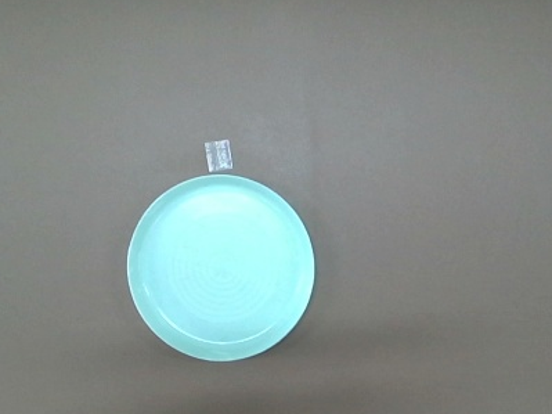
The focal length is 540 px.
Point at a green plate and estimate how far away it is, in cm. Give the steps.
Location: (220, 259)
Edge pixels: (155, 201), (286, 333)
Span in pixels = sqrt((286 - 155)^2 + (333 - 201)^2) = 186 px
True span: about 18.4 cm
Distance from the camera = focal length * true span / span in pixels = 540 * 18.4 / 186 = 53.4 cm
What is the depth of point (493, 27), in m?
0.521
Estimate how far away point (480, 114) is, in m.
0.529
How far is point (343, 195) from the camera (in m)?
0.537
